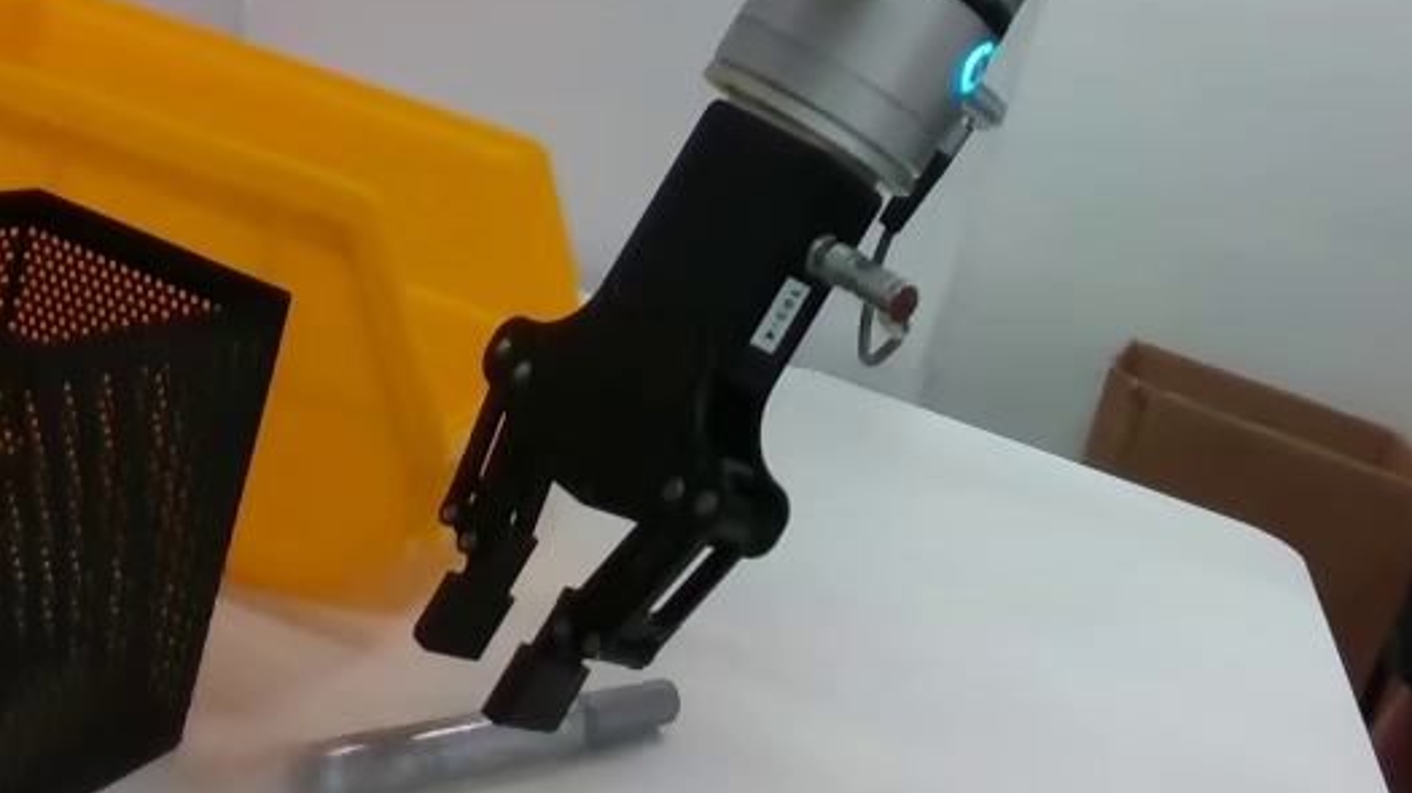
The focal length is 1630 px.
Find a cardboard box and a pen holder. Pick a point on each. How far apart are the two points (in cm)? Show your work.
Cardboard box: pixel (1200, 434), depth: about 247.8 cm
Pen holder: pixel (111, 353), depth: about 29.9 cm
Gap in the image plane: about 77.9 cm
Depth gap = 247.8 - 29.9 = 217.9 cm
Distance = sqrt(gap in the image plane^2 + depth gap^2) = sqrt(77.9^2 + 217.9^2) = 231.4 cm
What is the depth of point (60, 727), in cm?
32.4
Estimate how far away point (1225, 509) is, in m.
2.495
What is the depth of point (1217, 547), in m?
0.748
